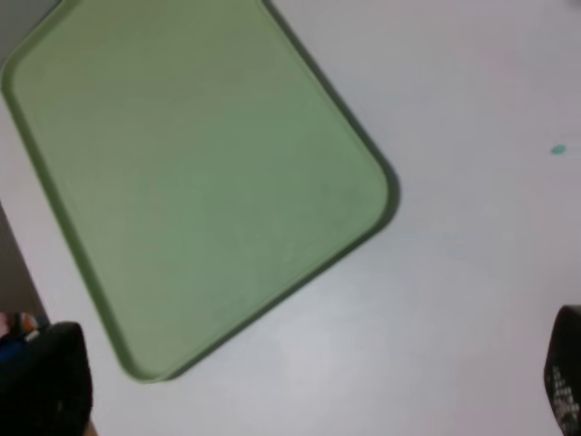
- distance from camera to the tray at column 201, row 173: 18.4 inches
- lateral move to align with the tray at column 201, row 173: 3.2 inches to the left
